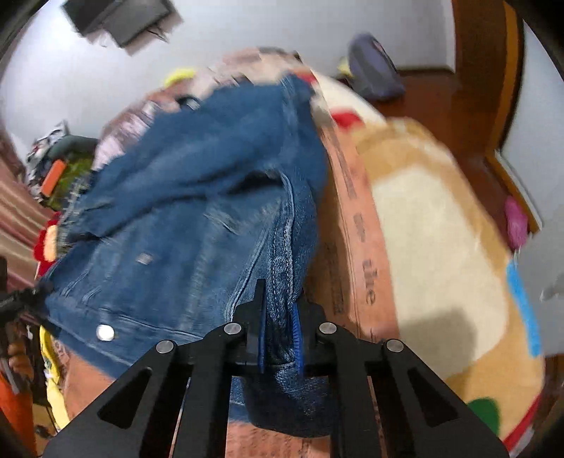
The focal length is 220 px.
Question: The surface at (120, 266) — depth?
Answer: 24.7 cm

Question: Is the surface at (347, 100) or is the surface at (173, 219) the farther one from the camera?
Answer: the surface at (347, 100)

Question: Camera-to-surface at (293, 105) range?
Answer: 26.6 cm

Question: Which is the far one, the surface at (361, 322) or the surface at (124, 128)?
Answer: the surface at (124, 128)

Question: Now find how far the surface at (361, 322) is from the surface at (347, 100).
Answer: 43.0 cm

